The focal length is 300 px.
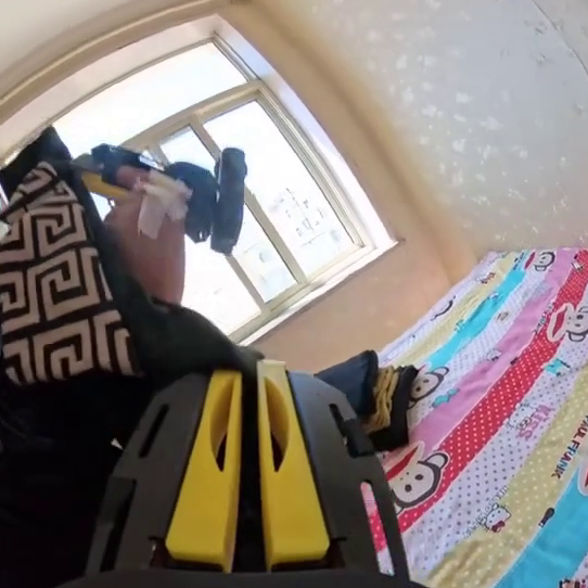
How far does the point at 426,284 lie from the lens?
179.3cm

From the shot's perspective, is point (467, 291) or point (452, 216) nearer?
point (467, 291)

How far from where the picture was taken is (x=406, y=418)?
0.77 metres

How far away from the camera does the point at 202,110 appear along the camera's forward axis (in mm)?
1723

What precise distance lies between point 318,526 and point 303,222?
1902 mm

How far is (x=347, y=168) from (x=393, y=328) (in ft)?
3.08

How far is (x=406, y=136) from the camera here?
158.1 cm

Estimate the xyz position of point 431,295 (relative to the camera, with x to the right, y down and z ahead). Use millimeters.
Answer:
(834, -20, 1798)

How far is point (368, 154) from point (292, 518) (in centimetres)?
198.7

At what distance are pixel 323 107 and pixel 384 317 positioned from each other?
1.27 metres

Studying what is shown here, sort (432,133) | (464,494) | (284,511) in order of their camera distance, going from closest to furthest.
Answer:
(284,511) < (464,494) < (432,133)

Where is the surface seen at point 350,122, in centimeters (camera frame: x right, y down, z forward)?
(36.9, -105.2, 175.5)

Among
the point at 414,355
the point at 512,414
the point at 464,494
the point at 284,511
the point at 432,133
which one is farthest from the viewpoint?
the point at 432,133

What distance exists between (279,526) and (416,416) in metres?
0.86

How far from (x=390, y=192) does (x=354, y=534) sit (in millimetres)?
1945

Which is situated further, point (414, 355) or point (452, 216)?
point (452, 216)

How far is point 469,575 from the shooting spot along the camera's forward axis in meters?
0.31

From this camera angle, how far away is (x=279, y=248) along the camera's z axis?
1.79 meters

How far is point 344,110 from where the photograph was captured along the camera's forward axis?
1.75 meters

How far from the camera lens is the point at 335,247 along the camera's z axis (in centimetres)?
195.1

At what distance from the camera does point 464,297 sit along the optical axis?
1255 mm

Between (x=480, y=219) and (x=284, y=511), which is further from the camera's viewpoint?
(x=480, y=219)

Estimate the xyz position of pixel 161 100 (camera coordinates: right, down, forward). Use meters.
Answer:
(-0.771, -1.297, 1.683)
